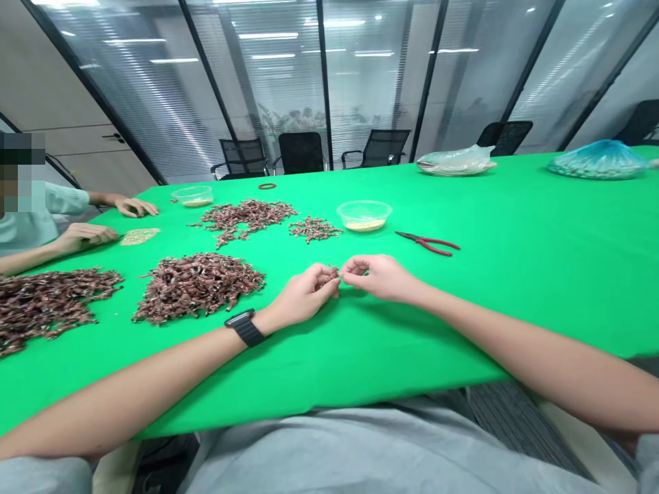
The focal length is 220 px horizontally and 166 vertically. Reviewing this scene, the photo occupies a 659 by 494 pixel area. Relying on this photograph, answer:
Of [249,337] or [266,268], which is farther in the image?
[266,268]

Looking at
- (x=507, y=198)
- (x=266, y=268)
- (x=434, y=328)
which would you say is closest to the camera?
(x=434, y=328)

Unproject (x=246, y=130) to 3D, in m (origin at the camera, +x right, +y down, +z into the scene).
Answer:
(-1.235, -2.305, 3.182)

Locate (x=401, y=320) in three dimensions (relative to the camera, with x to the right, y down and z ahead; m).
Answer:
(0.105, 0.144, 0.320)

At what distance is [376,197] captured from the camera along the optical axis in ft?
2.56

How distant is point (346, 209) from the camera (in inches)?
22.52

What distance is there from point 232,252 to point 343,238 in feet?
0.90

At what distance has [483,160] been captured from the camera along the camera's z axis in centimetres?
87.9

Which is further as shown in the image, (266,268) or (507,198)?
(507,198)

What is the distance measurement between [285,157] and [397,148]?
3.702 feet

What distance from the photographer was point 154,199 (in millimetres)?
928

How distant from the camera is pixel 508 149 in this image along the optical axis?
161.5 cm

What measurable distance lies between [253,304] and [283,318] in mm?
106

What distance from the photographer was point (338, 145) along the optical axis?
417.0 cm

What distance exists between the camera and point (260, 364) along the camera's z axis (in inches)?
10.77

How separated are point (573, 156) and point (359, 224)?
0.94m

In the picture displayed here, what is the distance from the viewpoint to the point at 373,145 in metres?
2.19

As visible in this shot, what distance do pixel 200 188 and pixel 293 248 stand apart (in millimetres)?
583

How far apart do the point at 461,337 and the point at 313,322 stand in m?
0.20

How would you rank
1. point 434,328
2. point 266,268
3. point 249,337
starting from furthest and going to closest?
1. point 266,268
2. point 434,328
3. point 249,337

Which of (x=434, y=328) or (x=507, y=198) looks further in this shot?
(x=507, y=198)

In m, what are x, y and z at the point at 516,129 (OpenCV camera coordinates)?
(1.314, -1.095, 1.518)

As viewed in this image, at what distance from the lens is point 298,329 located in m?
0.32
